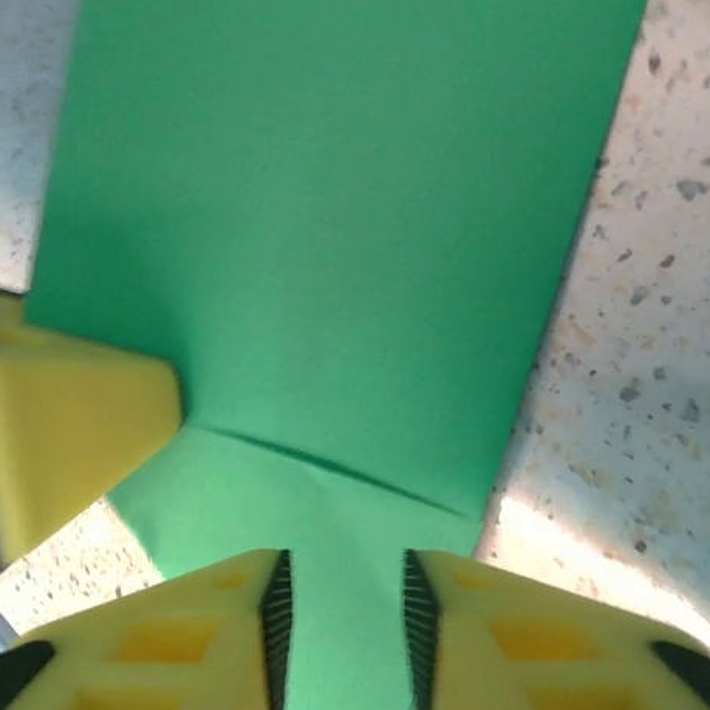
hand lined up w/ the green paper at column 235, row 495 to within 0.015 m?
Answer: No
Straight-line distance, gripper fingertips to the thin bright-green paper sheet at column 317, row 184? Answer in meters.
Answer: The gap from the gripper tips to the thin bright-green paper sheet at column 317, row 184 is around 0.069 m.
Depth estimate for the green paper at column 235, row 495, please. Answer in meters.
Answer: The camera is separated from the green paper at column 235, row 495 by 0.126 m.
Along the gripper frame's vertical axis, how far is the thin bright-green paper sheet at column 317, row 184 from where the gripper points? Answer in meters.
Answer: The up/down move of the end effector in its own frame that lines it up with the thin bright-green paper sheet at column 317, row 184 is 0.051 m up.
